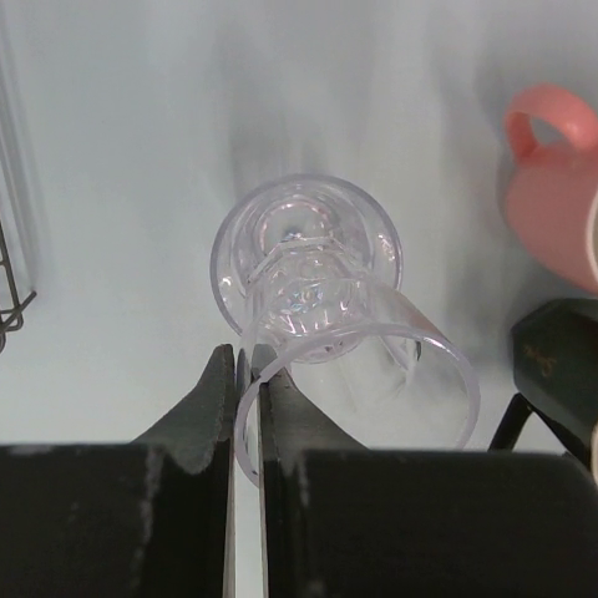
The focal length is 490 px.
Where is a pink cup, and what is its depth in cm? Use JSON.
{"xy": [576, 202], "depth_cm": 19.2}
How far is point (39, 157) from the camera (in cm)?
29.1
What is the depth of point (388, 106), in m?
0.275
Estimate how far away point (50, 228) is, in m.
0.303
